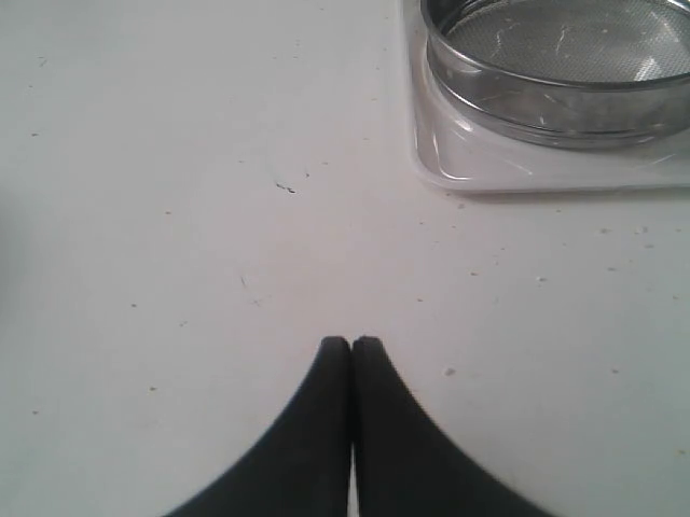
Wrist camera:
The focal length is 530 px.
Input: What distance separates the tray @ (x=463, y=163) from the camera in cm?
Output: Approx. 31.9 centimetres.
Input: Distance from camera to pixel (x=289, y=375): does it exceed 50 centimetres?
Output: No.
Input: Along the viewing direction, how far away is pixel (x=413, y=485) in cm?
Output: Approx. 6.5 centimetres.
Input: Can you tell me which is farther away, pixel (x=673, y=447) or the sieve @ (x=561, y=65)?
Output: The sieve @ (x=561, y=65).
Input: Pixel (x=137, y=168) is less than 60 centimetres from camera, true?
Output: Yes.
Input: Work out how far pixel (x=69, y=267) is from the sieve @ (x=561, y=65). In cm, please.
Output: Approx. 34.2 centimetres.
